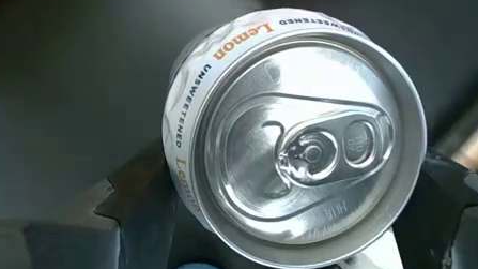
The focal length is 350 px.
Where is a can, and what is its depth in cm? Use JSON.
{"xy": [294, 123], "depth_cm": 7.5}
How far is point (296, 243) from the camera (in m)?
0.08
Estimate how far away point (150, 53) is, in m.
0.29
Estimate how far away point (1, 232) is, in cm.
3.5
